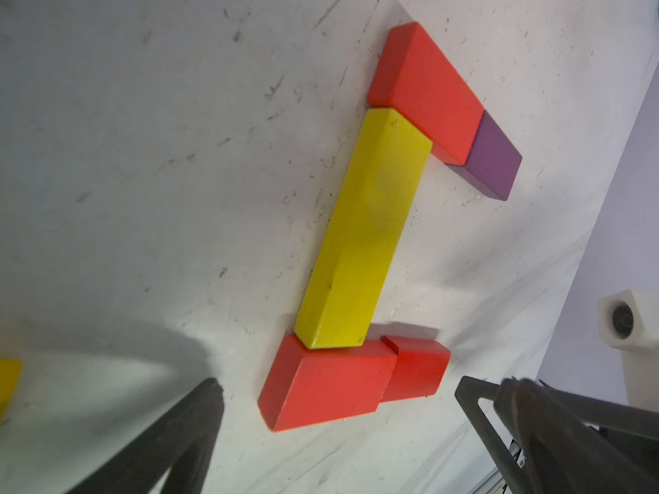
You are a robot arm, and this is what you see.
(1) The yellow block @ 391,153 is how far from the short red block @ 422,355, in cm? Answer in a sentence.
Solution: A straight line from the short red block @ 422,355 to the yellow block @ 391,153 would be 11.3cm long.
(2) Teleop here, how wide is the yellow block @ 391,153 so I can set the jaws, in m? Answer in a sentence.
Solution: To grasp the yellow block @ 391,153, the gripper must open about 0.030m.
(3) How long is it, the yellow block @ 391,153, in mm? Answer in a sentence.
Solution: The real-world length of the yellow block @ 391,153 comes to approximately 88mm.
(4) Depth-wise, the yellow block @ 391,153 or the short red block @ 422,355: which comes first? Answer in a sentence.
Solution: Between the short red block @ 422,355 and the yellow block @ 391,153, the nearer to the camera turns out to be the yellow block.
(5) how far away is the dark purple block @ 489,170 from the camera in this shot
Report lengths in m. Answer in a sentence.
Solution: The dark purple block @ 489,170 lies at roughly 0.162m from the camera.
